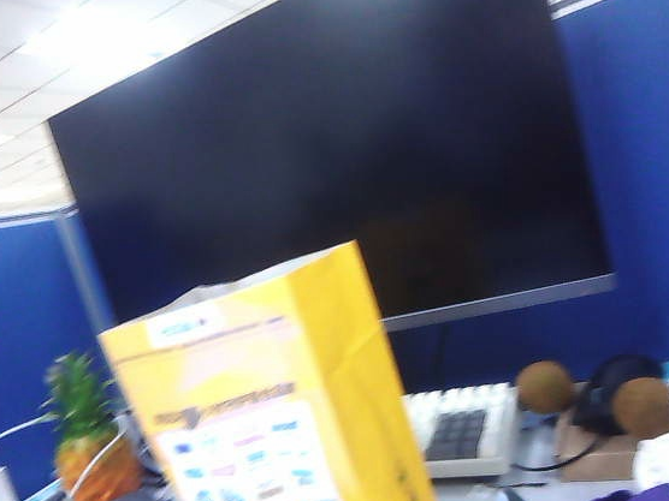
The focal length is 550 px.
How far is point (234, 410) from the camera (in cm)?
35.3
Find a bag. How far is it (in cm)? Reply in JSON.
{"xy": [261, 386], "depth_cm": 34.2}
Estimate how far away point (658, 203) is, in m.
0.605
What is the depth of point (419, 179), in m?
0.556
